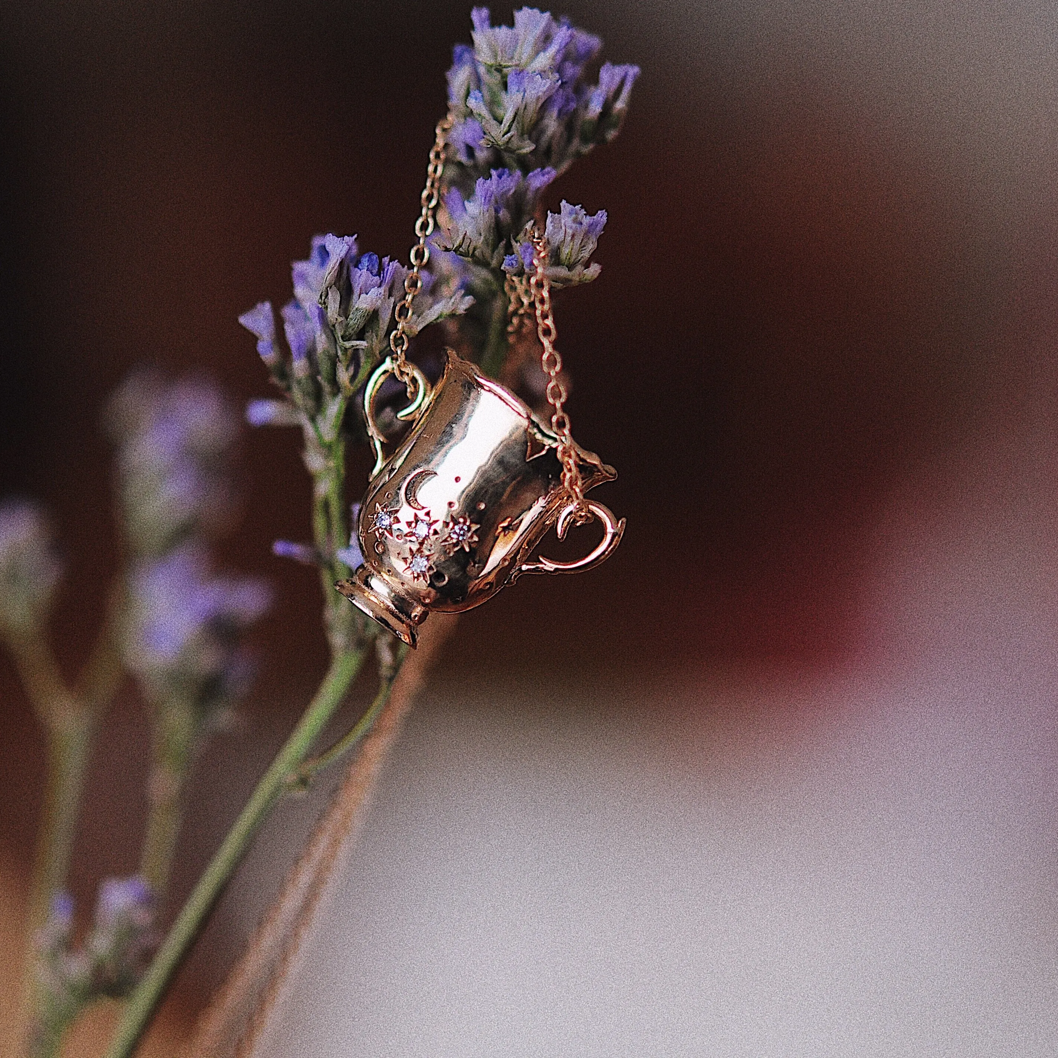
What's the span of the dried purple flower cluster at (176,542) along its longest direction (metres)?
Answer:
The length of the dried purple flower cluster at (176,542) is about 0.024 m.
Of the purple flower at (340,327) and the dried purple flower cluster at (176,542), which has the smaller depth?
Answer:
Between the purple flower at (340,327) and the dried purple flower cluster at (176,542), the one closer to the camera is the purple flower.
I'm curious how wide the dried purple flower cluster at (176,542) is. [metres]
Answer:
A grasp on the dried purple flower cluster at (176,542) requires a jaw opening of about 0.007 m.
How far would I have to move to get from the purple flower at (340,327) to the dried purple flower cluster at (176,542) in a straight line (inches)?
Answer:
Taking depth into account, the purple flower at (340,327) and the dried purple flower cluster at (176,542) are 1.3 in apart.
